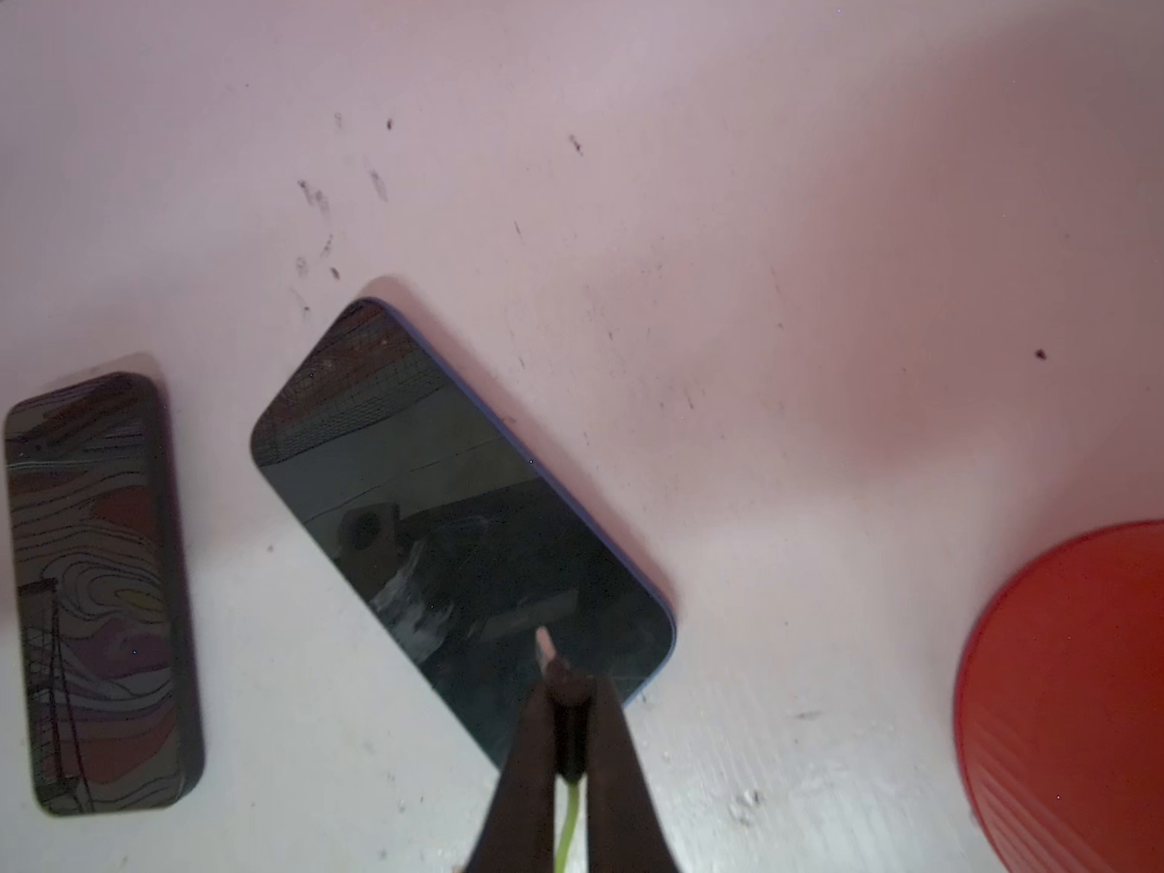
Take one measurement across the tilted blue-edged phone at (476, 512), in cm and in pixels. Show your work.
True size ≈ 7.6 cm
Edge pixels: (364, 602), (540, 461)
Apparent size = √((540 - 364)² + (602 - 461)²) = 226 px
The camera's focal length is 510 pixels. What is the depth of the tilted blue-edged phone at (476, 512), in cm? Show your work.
Depth = focal length × true size / apparent size = 510 × 7.6 / 226 = 17.2 cm
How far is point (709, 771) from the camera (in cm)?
15.3
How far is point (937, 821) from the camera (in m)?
0.14
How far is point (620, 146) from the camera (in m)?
0.17
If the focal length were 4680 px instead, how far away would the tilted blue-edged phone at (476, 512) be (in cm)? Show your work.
Depth = focal length × true size / apparent size = 4680 × 7.6 / 226 = 157.4 cm
